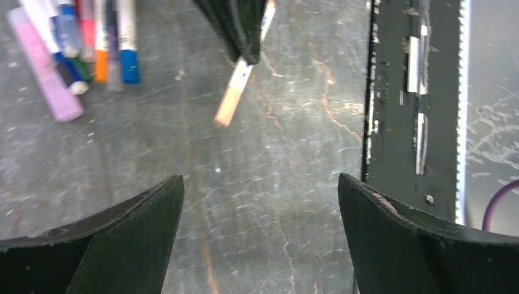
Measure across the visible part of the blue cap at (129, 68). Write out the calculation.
True span ≈ 3.3 cm
Edge pixels: (128, 50), (131, 83)
Span in the image = √((131 - 128)² + (83 - 50)²) = 33 px
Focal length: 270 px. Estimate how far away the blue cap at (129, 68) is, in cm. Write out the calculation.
Depth = focal length · true span / span in the image = 270 · 3.3 / 33 = 27.0 cm
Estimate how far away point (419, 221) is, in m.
0.08
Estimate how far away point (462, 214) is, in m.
0.31
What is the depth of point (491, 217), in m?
0.32
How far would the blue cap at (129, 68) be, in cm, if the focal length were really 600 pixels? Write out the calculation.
Depth = focal length · true span / span in the image = 600 · 3.3 / 33 = 60.0 cm
